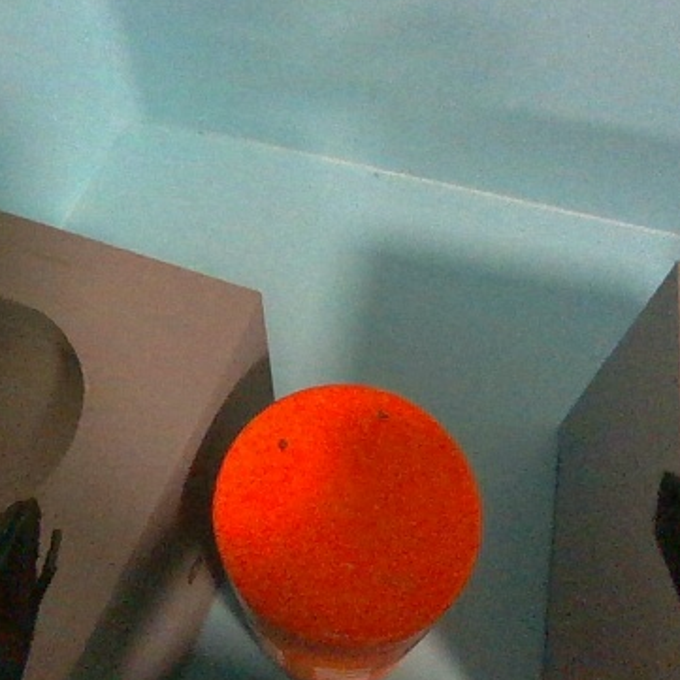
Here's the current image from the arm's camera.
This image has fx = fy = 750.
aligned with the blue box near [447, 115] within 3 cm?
Nope.
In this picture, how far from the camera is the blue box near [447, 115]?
25.1 cm.
